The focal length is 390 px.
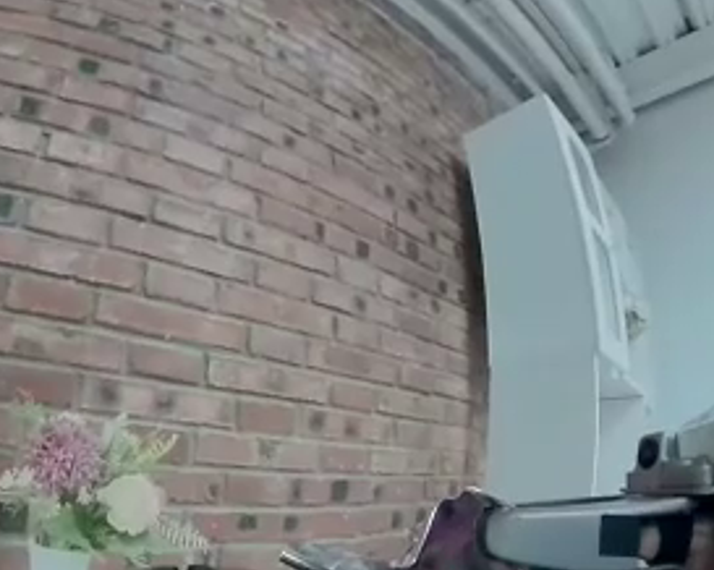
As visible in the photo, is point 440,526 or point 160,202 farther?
point 160,202

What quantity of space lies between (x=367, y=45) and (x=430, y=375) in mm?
951

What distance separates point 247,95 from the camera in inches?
30.53

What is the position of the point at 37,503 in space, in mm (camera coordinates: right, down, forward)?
(-200, 142, 172)

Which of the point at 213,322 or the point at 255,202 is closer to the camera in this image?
the point at 213,322

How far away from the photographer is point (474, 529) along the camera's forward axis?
19.6 cm

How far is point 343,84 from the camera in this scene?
103.1 centimetres

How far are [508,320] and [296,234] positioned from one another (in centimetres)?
57.3

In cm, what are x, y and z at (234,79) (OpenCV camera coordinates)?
(-21.4, -42.3, 76.6)

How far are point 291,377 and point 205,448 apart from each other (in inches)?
7.77

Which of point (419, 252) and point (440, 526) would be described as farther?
point (419, 252)

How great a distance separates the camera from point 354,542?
0.678 m

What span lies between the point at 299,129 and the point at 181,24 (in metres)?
0.324

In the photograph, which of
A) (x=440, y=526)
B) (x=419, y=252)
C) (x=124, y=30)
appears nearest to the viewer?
(x=440, y=526)

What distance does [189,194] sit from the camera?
611 millimetres

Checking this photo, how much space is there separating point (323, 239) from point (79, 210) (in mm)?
454

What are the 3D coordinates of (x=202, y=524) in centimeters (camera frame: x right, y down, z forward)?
(-20.0, 34.7, 47.4)

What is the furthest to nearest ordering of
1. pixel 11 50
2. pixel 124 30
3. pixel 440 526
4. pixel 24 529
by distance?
1. pixel 124 30
2. pixel 11 50
3. pixel 24 529
4. pixel 440 526

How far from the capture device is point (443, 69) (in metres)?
1.556

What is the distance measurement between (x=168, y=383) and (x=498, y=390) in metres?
0.777

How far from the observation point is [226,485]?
1.704 ft

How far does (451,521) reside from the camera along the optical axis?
7.87 inches

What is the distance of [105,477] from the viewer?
0.703 ft
